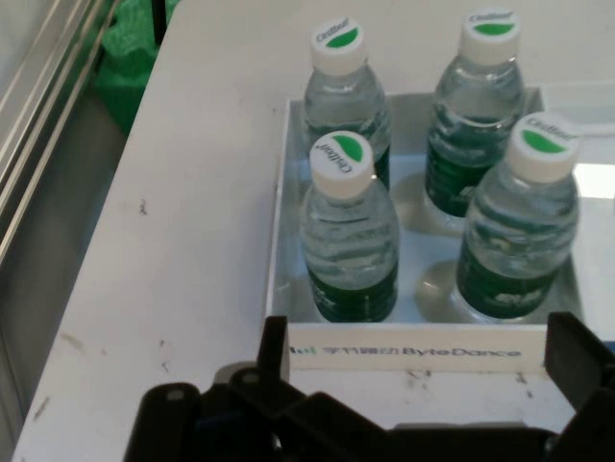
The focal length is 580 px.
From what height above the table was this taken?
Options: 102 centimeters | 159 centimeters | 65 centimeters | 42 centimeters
42 centimeters
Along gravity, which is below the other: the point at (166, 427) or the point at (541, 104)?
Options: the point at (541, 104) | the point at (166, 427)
the point at (541, 104)
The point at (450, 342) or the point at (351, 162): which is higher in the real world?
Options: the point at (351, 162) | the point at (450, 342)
the point at (351, 162)
